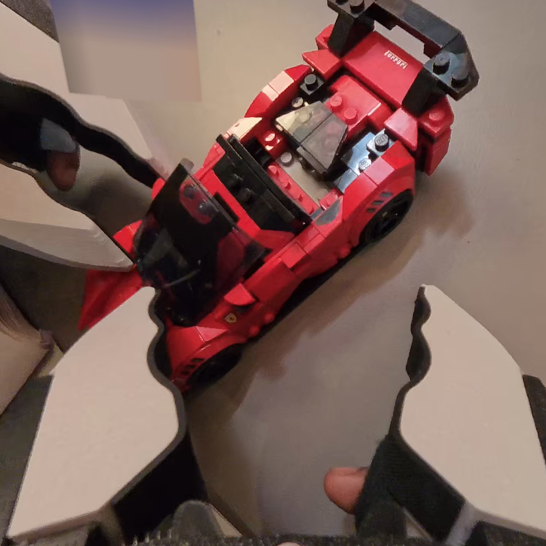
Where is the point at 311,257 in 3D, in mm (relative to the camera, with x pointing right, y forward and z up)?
(14, 134, 5)

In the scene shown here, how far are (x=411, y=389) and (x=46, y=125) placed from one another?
0.185 m

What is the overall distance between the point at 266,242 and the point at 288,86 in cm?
6.3

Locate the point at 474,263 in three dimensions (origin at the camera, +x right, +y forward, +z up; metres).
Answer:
(0.077, 0.137, 0.003)

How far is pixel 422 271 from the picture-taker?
143 millimetres

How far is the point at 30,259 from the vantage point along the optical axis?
0.721 feet

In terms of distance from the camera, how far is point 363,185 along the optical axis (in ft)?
0.418

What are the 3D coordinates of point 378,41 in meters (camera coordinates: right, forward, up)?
(0.038, 0.141, 0.082)

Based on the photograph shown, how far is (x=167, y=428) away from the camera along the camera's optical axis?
7.2 cm

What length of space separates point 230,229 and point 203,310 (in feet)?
0.105

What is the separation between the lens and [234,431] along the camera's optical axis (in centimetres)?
15.0

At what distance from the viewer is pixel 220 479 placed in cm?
14.6

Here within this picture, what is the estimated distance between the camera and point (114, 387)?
0.082 meters

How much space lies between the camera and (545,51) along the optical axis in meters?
0.152

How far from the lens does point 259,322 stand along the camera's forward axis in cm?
15.0
